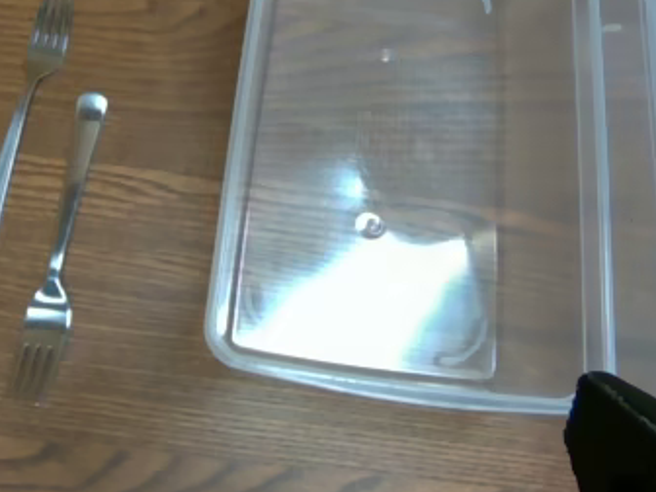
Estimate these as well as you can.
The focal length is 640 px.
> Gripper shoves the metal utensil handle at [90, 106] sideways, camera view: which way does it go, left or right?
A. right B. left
B
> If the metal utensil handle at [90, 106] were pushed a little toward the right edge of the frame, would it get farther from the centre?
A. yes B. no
B
